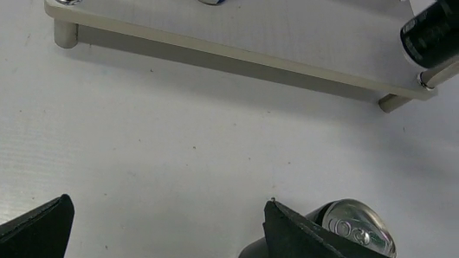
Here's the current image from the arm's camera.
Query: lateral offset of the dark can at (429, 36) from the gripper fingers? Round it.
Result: 25 cm to the right
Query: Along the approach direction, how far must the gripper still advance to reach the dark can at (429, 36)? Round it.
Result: approximately 23 cm
